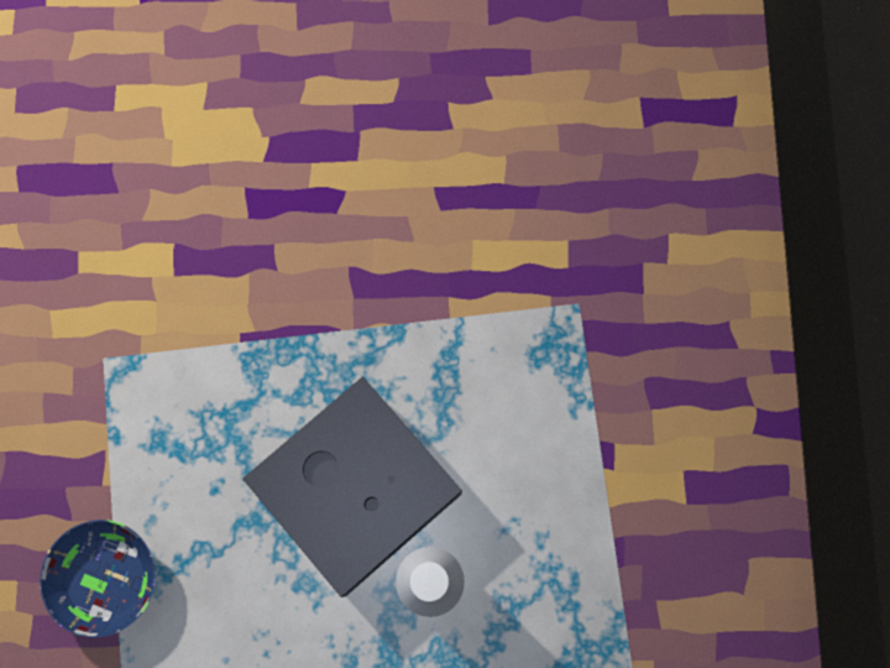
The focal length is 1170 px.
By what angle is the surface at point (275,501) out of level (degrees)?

0

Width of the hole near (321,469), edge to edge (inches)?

1.3

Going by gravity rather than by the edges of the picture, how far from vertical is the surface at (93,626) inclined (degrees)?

35

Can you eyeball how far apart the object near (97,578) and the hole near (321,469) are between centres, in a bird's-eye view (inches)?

8.9

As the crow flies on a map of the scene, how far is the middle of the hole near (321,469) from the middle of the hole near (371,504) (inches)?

2.2

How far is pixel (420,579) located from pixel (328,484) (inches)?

7.1

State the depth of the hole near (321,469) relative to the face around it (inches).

0.3

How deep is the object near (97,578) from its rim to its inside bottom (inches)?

0.9

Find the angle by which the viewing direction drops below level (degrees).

78

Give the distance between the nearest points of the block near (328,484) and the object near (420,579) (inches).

0.5

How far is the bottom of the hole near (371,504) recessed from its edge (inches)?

0.9

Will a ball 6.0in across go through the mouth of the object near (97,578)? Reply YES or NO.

NO.

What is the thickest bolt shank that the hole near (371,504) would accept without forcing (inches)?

0.5

